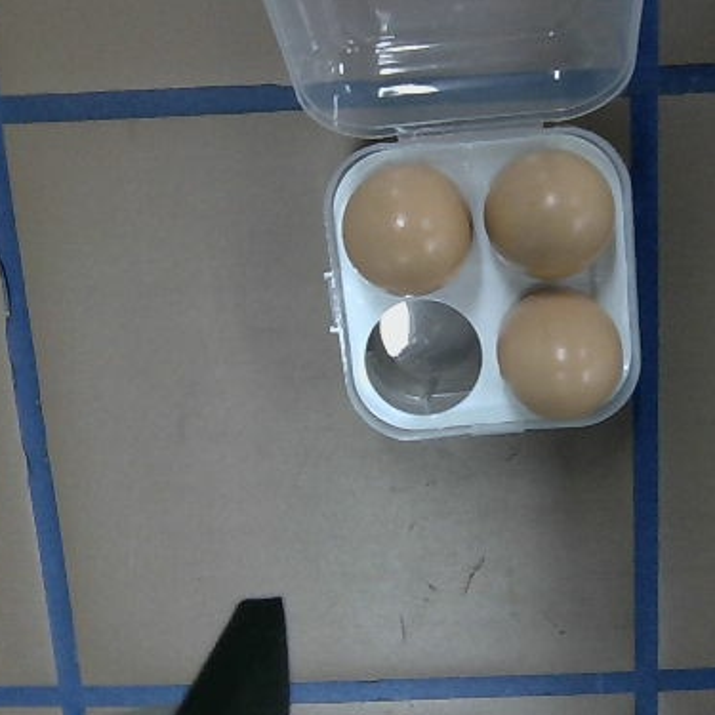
Which vertical edge of the picture, left or right, is nearest to the egg tray at (487,286)?
right
With the camera held level facing north, which way from centre lies the egg tray at (487,286), west or east?
east
